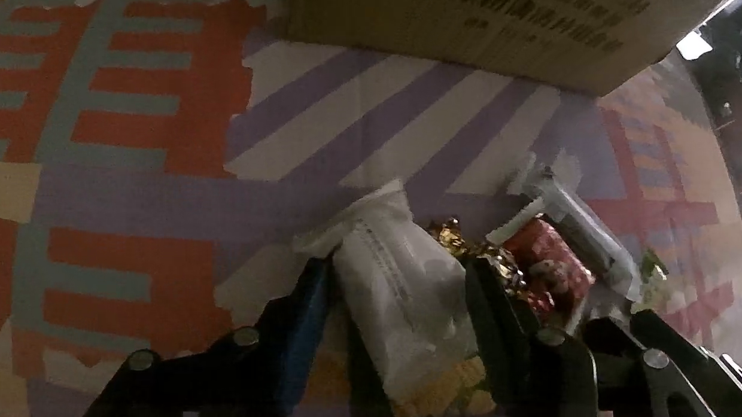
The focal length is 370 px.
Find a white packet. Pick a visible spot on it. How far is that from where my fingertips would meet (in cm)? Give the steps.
Where the fingertips would meet: pixel (398, 270), depth: about 13.1 cm
White packet: pixel (401, 285), depth: about 10.7 cm
Ahead = object depth - fingertip depth = 10.7 - 13.1 = -2.4 cm
Right of the fingertips: about 0.1 cm
Down from the fingertips: about -0.2 cm
Straight-line distance = sqrt(ahead^2 + right^2 + down^2) = sqrt((-2.4)^2 + 0.1^2 + (-0.2)^2) = 2.4 cm
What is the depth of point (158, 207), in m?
0.117
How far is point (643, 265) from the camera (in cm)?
19.3
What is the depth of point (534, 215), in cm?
15.9
